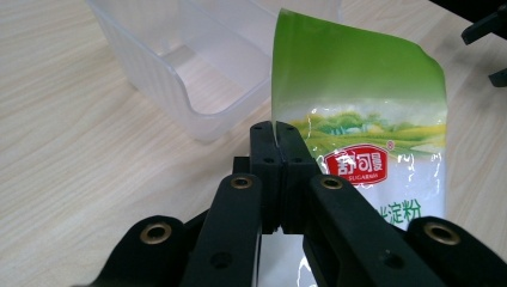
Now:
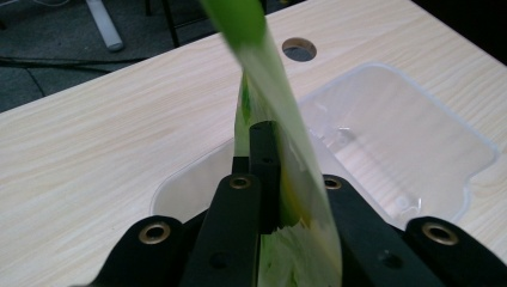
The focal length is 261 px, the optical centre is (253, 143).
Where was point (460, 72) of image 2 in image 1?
out of view
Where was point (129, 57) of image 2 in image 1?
hidden
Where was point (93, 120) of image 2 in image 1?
[20, 13]
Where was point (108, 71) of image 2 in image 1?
hidden
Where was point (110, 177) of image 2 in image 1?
[46, 51]
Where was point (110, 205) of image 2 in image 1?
[50, 69]
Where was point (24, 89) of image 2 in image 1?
out of view
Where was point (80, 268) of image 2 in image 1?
[26, 111]
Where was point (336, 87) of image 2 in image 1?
out of view
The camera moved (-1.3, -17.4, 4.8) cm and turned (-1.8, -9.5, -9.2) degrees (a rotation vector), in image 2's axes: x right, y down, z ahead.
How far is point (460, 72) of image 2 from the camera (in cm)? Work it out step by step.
Match in image 1: out of view, so can't triangulate
Estimated depth: about 36.3 cm
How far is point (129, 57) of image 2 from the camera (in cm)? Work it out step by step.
Match in image 1: hidden, so can't triangulate
Estimated depth: about 117.4 cm
